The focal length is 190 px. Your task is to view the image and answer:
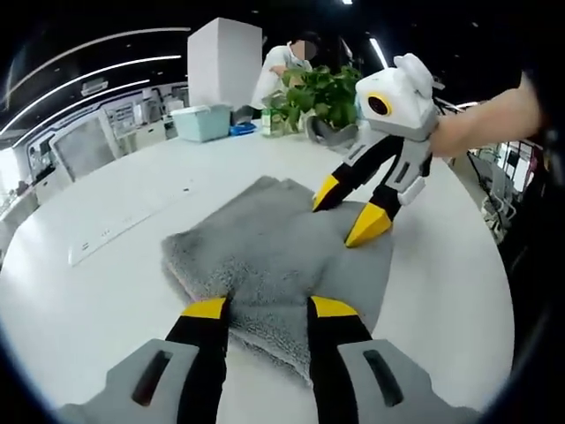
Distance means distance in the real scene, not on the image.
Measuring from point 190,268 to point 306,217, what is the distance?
12.4cm

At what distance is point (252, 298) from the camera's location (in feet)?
0.386

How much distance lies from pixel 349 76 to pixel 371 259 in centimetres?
60.6

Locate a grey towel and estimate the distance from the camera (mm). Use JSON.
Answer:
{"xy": [274, 256], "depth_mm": 144}

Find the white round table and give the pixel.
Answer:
(115, 291)

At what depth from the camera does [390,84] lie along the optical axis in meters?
0.109

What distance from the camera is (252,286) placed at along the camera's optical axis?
124 millimetres

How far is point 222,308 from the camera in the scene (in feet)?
0.306

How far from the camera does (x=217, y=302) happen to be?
9.9 centimetres

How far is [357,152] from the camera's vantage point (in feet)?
0.646

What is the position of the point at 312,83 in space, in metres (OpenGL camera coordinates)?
(0.121, 0.431, -0.494)

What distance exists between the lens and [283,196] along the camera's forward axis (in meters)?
0.224

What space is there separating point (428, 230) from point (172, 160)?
58.9cm

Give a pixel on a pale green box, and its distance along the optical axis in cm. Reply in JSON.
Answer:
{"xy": [203, 121], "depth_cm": 54.7}

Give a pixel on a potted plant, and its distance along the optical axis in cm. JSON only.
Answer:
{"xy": [322, 95], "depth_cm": 48.9}

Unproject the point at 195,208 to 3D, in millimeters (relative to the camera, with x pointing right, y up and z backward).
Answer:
(-113, 9, -248)

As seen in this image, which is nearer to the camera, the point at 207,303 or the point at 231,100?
the point at 207,303

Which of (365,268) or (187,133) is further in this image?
(187,133)

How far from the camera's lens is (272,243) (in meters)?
0.158

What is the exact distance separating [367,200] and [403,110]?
172 mm

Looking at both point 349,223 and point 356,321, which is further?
point 349,223
